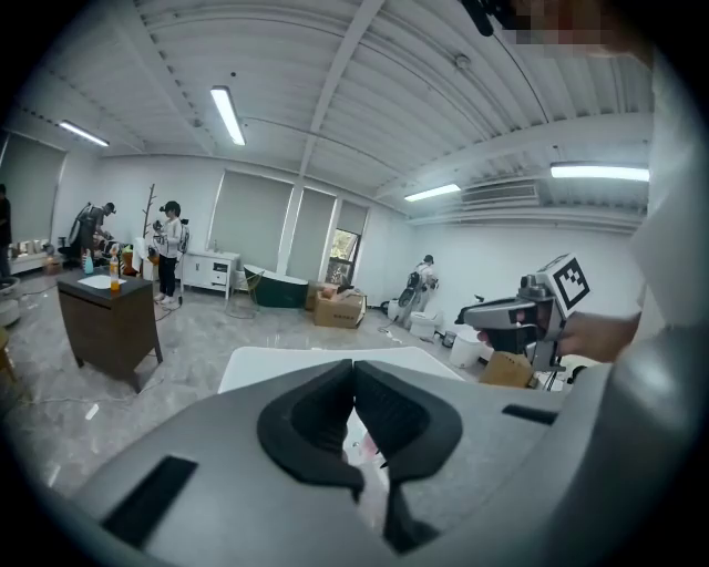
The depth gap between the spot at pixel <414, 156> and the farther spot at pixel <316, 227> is 1.65 meters.
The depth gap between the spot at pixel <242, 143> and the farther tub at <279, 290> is 1.24 meters.
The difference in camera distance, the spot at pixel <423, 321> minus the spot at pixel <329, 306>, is 0.48 meters.
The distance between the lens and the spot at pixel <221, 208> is 2.82 meters.
